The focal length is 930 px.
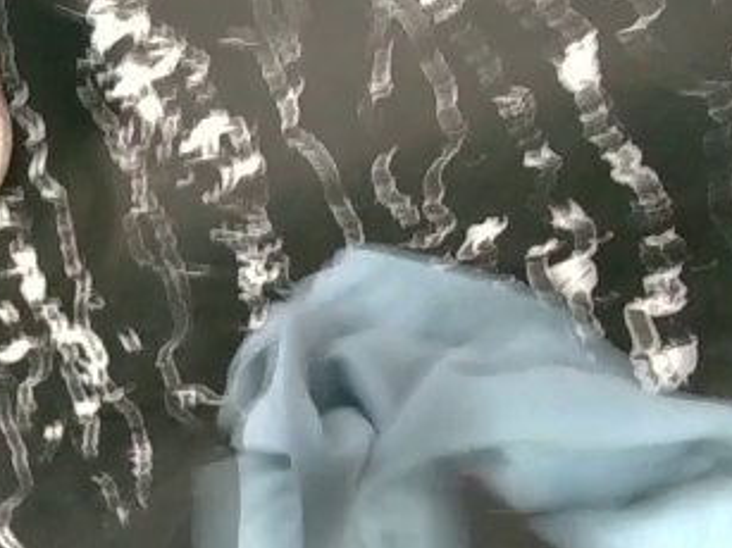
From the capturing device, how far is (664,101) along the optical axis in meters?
0.479

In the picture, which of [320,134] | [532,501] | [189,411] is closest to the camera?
[532,501]

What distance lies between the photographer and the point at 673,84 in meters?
0.481

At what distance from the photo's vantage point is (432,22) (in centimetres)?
50.1

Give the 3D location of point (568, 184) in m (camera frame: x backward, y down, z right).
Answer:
(-0.471, -0.044, 0.101)

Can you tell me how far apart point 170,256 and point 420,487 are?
0.196 metres

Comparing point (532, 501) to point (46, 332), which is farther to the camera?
point (46, 332)

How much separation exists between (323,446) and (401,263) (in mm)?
110

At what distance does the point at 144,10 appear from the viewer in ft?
1.699

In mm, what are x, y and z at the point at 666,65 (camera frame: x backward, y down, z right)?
(-483, -104, 152)

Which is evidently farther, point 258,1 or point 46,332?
point 258,1

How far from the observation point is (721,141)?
47.1 centimetres

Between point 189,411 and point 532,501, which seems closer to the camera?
point 532,501

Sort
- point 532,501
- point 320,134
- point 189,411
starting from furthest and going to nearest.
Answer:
1. point 320,134
2. point 189,411
3. point 532,501

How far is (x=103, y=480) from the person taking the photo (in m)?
0.452

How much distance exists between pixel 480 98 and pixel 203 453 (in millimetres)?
228

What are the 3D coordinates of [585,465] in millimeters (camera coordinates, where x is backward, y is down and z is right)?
(-350, 73, 84)

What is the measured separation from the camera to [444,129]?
1.590 ft

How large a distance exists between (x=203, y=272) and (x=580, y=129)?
0.203 metres

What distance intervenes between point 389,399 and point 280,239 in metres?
0.134

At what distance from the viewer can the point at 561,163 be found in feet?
1.557

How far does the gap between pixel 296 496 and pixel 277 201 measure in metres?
0.173

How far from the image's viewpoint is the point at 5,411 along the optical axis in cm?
46.5
